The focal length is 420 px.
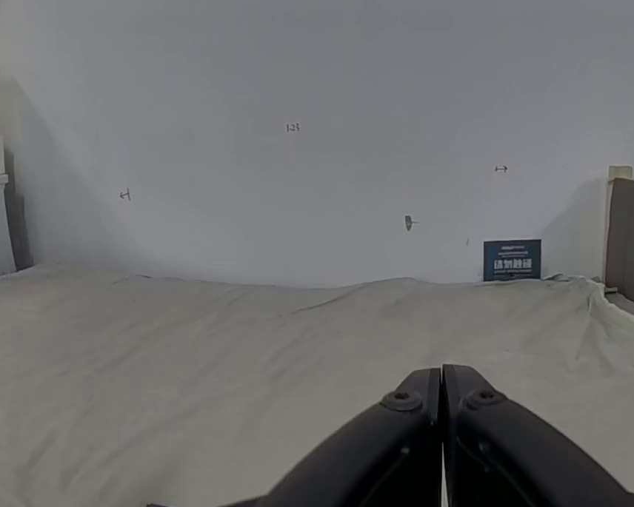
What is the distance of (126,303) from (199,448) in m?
0.684

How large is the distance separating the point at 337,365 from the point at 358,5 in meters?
0.960

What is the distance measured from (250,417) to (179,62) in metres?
1.095

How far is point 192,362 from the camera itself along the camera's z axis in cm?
83.2

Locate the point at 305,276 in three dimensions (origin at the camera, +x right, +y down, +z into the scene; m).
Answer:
(-0.037, 0.071, 1.320)

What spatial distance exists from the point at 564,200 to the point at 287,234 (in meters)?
0.842

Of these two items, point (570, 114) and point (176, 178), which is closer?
point (570, 114)

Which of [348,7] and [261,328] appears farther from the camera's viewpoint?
[348,7]

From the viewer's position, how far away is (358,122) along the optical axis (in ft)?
3.808

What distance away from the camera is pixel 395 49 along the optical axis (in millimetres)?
1078

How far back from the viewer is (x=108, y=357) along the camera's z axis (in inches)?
33.28

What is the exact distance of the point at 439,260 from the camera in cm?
120.6

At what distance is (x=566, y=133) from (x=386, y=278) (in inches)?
27.32

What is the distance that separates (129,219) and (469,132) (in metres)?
1.178

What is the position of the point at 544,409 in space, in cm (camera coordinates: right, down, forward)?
(32.4, 25.1, 55.1)

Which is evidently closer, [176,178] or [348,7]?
[348,7]

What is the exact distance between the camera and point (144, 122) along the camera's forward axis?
52.64 inches

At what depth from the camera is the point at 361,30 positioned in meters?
1.088

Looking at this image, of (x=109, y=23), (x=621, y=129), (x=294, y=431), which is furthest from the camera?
(x=109, y=23)

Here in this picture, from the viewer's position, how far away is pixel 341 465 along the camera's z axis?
72mm

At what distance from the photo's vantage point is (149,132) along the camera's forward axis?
134.0cm

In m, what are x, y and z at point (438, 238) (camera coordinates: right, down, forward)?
(0.352, -0.040, 1.190)

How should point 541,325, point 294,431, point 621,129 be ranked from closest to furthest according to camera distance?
point 294,431 → point 541,325 → point 621,129
